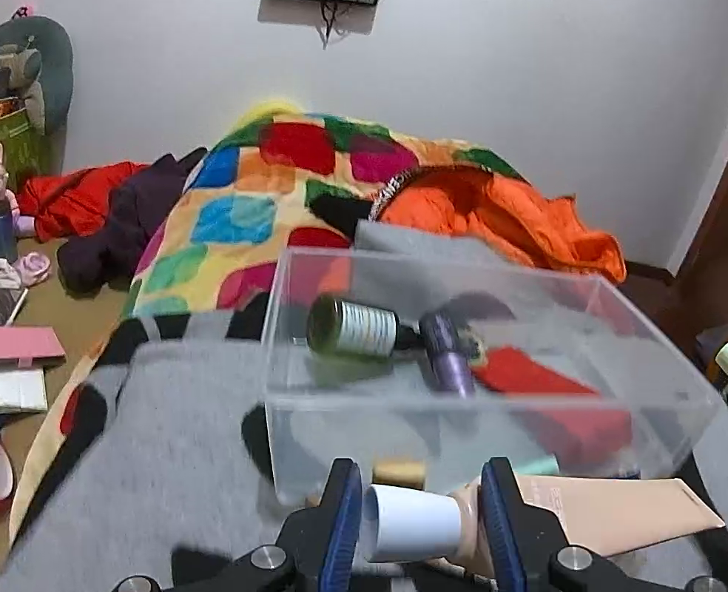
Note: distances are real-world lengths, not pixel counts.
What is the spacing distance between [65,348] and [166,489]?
599 mm

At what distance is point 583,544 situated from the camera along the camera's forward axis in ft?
0.367

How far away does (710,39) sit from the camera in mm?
1467

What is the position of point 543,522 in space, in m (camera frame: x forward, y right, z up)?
(0.078, 0.036, -0.046)

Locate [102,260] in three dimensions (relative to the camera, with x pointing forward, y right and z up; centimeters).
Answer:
(76.9, -50.2, 8.2)

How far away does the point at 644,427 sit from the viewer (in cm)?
20.8

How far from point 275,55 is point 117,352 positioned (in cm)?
155.4

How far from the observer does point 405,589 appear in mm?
172

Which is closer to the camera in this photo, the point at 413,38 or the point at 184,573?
the point at 184,573

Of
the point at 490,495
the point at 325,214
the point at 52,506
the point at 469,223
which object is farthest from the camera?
the point at 325,214

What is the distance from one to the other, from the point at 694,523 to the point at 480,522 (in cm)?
10.1

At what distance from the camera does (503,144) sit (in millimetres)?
1818

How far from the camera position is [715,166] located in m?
1.856

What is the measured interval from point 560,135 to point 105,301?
1.839 m

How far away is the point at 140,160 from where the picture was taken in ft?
5.454

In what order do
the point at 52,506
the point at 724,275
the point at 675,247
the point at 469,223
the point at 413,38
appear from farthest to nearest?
the point at 675,247
the point at 724,275
the point at 413,38
the point at 469,223
the point at 52,506

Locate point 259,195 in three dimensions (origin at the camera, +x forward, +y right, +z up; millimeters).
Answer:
(750, -179, 172)

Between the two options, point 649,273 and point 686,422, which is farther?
point 649,273

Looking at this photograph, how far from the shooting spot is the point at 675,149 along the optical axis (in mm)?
1826

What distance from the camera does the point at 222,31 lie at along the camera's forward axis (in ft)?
4.713

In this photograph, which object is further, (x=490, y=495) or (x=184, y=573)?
(x=184, y=573)

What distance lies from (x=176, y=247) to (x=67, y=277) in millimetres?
333

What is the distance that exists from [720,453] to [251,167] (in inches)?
31.61
